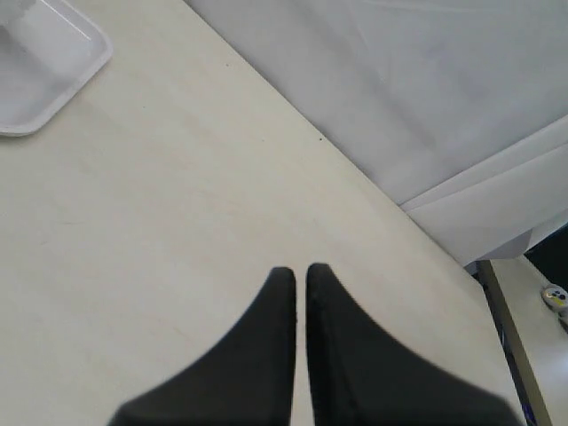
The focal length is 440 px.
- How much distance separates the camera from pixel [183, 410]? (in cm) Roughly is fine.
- 5 centimetres
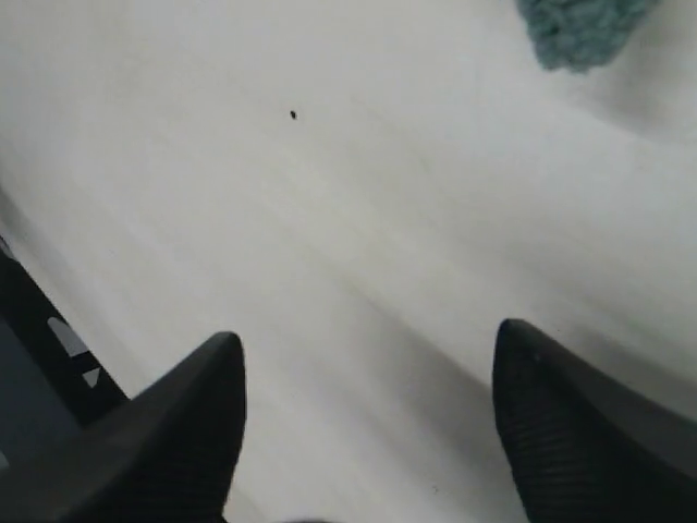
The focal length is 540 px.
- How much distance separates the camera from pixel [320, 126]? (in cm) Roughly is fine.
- 20 centimetres
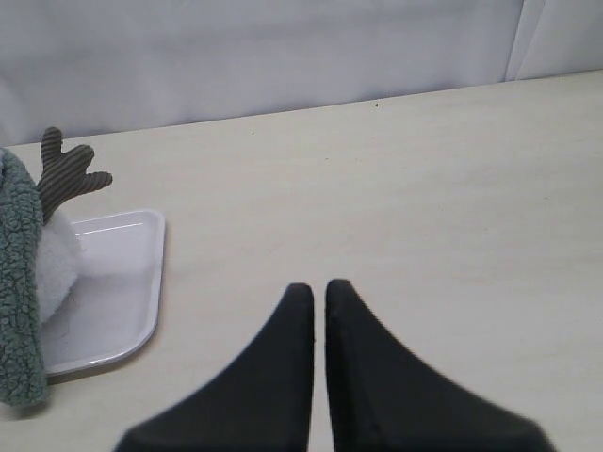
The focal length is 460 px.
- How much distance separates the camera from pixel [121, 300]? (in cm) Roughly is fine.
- 39 centimetres
